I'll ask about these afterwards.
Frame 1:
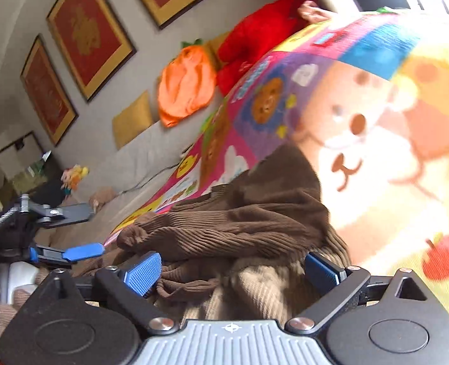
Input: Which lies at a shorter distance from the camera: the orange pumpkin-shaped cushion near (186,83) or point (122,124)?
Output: orange pumpkin-shaped cushion near (186,83)
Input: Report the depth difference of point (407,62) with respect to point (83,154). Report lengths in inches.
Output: -69.3
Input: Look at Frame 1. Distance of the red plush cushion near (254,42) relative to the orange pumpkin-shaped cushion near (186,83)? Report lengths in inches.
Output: 18.1
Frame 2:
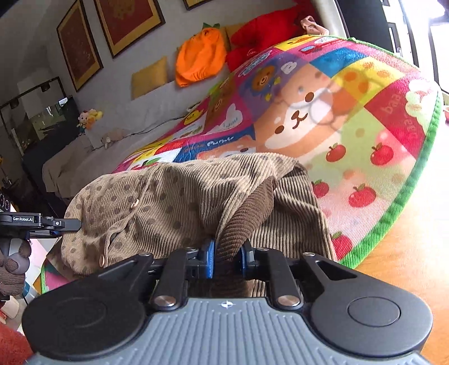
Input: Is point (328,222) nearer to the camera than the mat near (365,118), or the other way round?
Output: point (328,222)
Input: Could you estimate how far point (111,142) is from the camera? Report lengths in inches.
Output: 57.0
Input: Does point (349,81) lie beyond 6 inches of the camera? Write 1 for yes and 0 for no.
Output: 1
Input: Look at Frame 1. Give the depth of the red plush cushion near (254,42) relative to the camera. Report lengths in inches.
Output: 29.0
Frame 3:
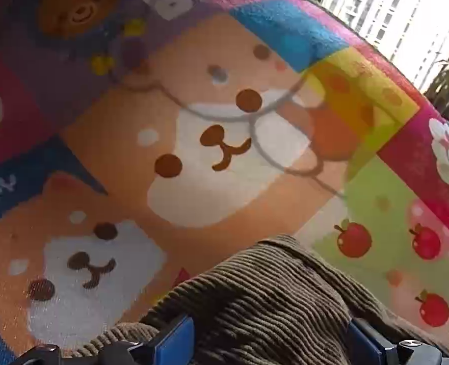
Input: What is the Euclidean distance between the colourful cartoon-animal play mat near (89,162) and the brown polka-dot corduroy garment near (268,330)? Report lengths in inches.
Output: 8.2
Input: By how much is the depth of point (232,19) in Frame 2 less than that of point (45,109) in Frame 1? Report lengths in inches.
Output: 32.0
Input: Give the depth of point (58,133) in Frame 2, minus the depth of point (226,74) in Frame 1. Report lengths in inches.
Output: 32.1
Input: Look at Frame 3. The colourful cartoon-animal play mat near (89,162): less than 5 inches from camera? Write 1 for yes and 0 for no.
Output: 0
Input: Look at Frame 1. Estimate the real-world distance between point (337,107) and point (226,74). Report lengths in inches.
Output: 32.6
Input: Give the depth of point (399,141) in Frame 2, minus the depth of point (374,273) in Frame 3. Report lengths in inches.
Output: -3.7
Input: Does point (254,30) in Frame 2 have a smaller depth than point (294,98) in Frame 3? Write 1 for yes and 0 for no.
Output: 0
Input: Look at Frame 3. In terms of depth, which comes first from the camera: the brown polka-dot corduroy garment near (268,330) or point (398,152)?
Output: brown polka-dot corduroy garment near (268,330)
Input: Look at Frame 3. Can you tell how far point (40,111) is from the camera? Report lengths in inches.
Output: 12.3
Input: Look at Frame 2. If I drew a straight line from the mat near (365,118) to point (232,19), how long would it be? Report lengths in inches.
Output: 50.8
